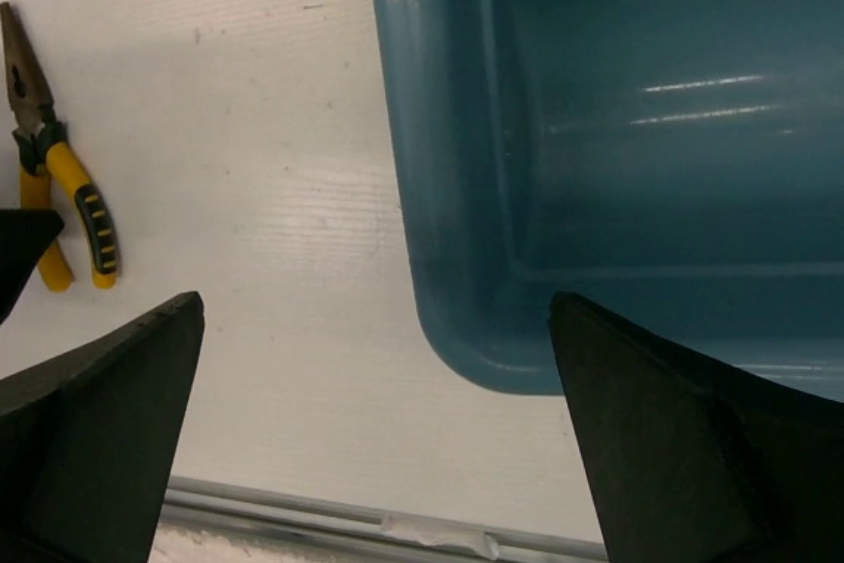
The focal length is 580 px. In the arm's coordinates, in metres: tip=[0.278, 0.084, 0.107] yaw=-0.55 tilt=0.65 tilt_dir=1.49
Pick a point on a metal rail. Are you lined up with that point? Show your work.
Metal rail: at (344, 521)
Where the gripper would land if it went straight down: (408, 264)
Offset right in the image ≈ -0.065 m
Offset up in the image ≈ -0.203 m
Image right, in the arm's axes = (cos(yaw), sin(yaw)) = (cos(-0.55), sin(-0.55)) = (0.853, -0.523)
Image up, in the arm's axes = (-sin(yaw), cos(yaw)) = (0.523, 0.853)
Move = offset right × image right + offset up × image up = -0.065 × (0.853, -0.523) + (-0.203) × (0.523, 0.853) = (-0.162, -0.139) m
Target = tip + move = (0.278, 0.084) + (-0.162, -0.139) = (0.116, -0.055) m
Distance to move = √((-0.162)² + (-0.139)²) = 0.213 m
Lined up (within 0.02 m)? 0.213 ≥ 0.02, so no
